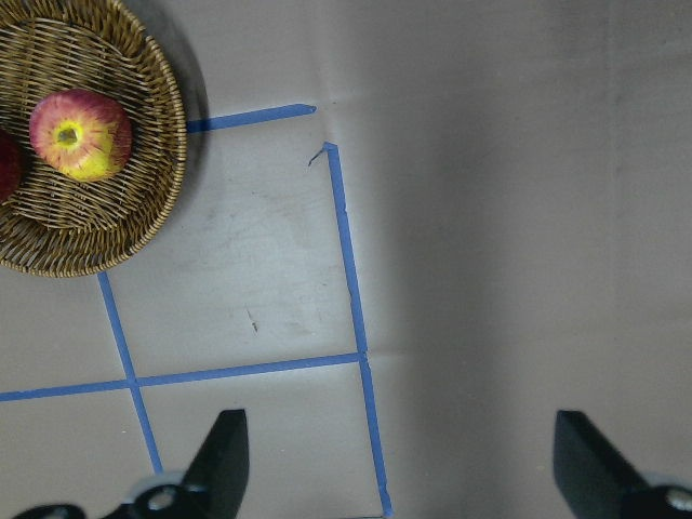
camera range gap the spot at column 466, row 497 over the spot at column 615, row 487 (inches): 16.7
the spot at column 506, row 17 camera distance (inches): 15.7
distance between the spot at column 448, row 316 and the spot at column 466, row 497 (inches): 8.1
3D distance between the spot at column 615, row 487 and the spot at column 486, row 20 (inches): 15.0
